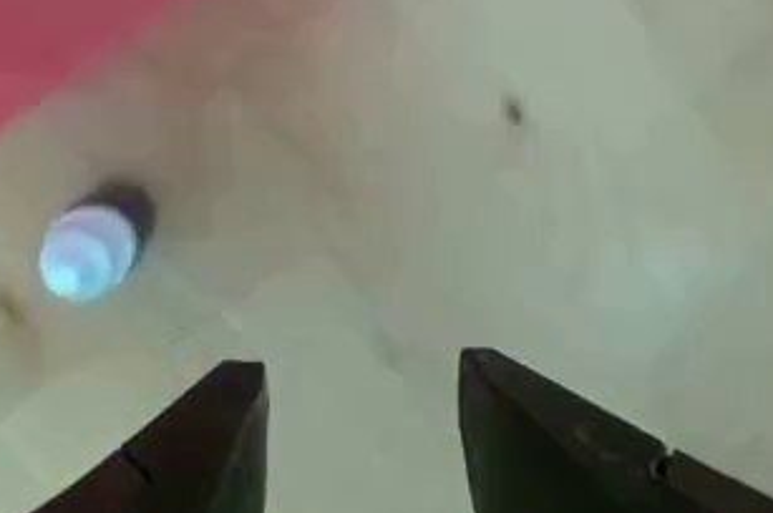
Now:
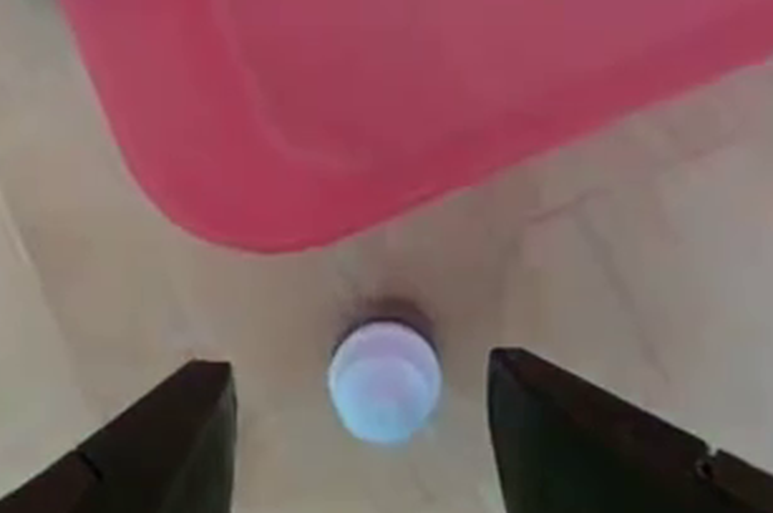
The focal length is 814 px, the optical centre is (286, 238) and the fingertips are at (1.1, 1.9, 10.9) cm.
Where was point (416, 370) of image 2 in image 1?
[100, 239]
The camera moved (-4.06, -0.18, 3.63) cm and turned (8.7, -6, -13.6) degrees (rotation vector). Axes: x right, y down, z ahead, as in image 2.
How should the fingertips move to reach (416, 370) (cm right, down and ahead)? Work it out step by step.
Match in image 1: (100, 239)
Lens distortion: small
Without the rotation = (100, 239) rotated by (-8.7, 6, 13.6) degrees = (177, 328)
Parallax in x = 177 − 416 = -239 px
Pixels from centre = 177 − 286 = -109 px
Depth = (focal length × move right − pixels from centre × move ahead) ÷ parallax = (814 × (-4.06) − (-109) × 3.63) ÷ (-239) = (-3304.84 − (-395.67)) ÷ (-239) = -2909.17 ÷ (-239) = 12.2 cm
Right of the camera = (x − centre x) × depth ÷ focal length = (416 − 286) × 12.2 ÷ 814 = 1.9 cm
Down from the camera = (y − centre y) × depth ÷ focal length = (370 − 238) × 12.2 ÷ 814 = 2.0 cm
From the fingertips = (right, down, depth) − fingertips = (1.9, 2.0, 12.2) − (1.1, 1.9, 10.9) = (0.8, 0.1, 1.3) cm
Would the fingertips close on that exact spot? maybe
